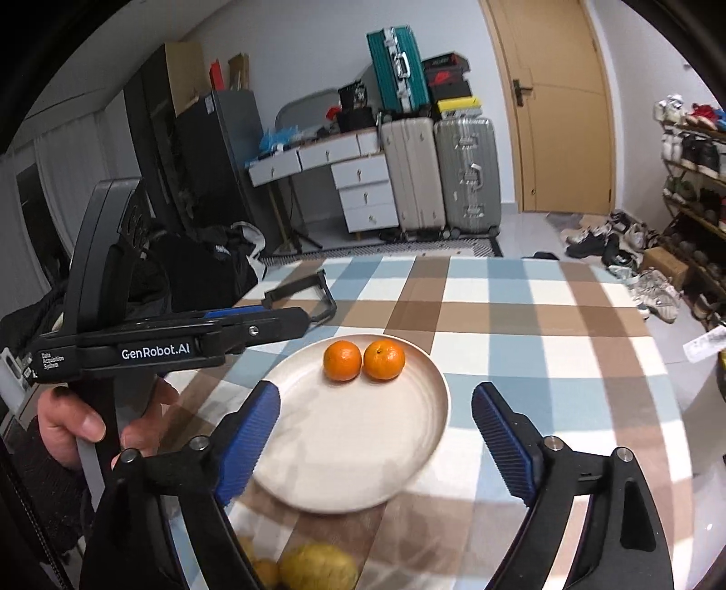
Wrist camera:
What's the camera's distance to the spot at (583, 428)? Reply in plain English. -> Maybe 7.1 inches.
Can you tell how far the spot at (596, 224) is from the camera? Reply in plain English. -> Depth: 59.0 inches.
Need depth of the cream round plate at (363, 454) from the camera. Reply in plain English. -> Its depth is about 8.5 inches.
